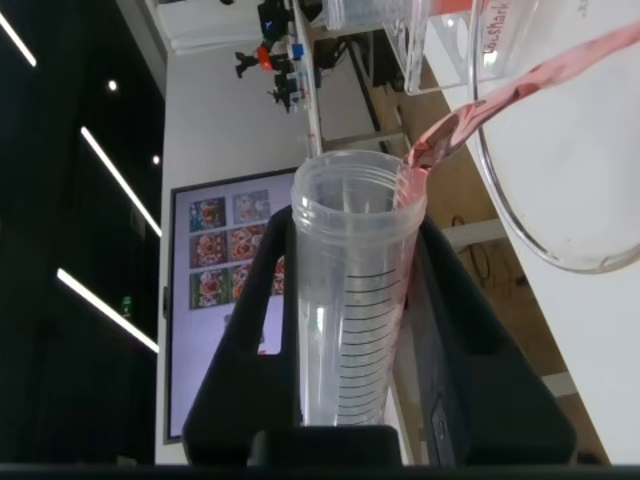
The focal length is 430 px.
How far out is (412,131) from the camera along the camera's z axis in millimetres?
3135

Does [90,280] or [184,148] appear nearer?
[184,148]

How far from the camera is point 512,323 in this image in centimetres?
206.1

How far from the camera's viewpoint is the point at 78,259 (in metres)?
4.304

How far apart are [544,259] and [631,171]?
0.339 feet

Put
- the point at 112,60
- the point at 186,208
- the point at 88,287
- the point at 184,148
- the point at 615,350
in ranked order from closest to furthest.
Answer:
the point at 615,350
the point at 186,208
the point at 184,148
the point at 88,287
the point at 112,60

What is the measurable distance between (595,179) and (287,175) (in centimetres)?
333.7

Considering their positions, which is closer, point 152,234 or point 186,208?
point 186,208

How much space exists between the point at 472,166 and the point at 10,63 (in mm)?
4195

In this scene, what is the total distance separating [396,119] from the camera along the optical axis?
138.14 inches

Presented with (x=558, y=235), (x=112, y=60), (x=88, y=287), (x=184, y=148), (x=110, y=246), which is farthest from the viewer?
(x=112, y=60)

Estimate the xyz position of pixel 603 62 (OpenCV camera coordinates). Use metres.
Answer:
(0.141, -0.089, 0.215)

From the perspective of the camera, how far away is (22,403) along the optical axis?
3.529m

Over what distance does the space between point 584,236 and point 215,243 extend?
10.267 ft

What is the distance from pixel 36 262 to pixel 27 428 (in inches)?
55.87

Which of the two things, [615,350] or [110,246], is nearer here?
[615,350]

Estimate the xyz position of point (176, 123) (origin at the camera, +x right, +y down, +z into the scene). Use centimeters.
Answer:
(-140.8, -114.7, 420.9)

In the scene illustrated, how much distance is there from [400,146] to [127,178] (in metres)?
3.364

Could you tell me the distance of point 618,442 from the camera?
25.5 centimetres

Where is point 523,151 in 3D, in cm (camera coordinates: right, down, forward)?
(14.3, -6.2, 30.4)

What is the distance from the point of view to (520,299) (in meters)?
1.933

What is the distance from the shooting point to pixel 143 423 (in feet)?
15.293

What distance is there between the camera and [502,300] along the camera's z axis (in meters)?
2.135
